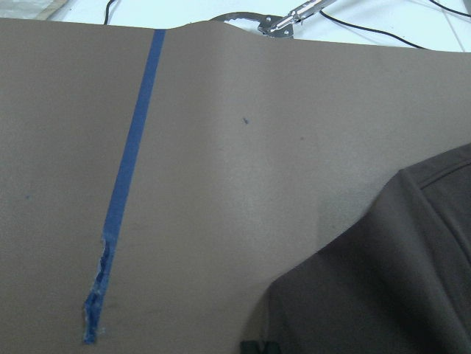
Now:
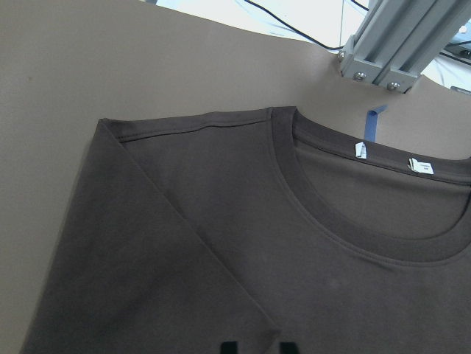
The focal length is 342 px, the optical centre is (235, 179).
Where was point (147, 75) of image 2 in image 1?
[398, 114]
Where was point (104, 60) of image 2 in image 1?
[351, 108]
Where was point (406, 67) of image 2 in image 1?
out of view
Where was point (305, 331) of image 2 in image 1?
out of view
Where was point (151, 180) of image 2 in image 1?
out of view
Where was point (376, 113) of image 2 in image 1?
out of view
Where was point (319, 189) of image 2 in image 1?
out of view
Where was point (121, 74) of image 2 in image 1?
[374, 117]
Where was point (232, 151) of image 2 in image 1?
out of view
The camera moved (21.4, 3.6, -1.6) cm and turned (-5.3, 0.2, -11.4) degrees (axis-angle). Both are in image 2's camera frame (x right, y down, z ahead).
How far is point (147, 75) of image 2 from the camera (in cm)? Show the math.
Match in image 1: (398, 114)
Lens distortion: small
With the camera's turn undone = (398, 114) rotated by (5.3, -0.2, 11.4) degrees = (412, 115)
Disparity in x = 412 - 147 = 265 px
Pixels from centre = 412 - 235 = 177 px
Depth = (focal length · move right - pixels from centre · move ahead) / disparity = (342 · 21.4 - 177 · (-1.6)) / 265 = (7318.8 - (-283.2)) / 265 = 7602 / 265 = 28.7 cm
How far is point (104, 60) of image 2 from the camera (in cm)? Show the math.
Match in image 1: (351, 108)
Lens distortion: small
With the camera's turn undone = (351, 108) rotated by (5.3, -0.2, 11.4) degrees = (367, 100)
Disparity in x = 367 - 104 = 263 px
Pixels from centre = 367 - 235 = 132 px
Depth = (focal length · move right - pixels from centre · move ahead) / disparity = (342 · 21.4 - 132 · (-1.6)) / 263 = (7318.8 - (-211.2)) / 263 = 7530 / 263 = 28.6 cm
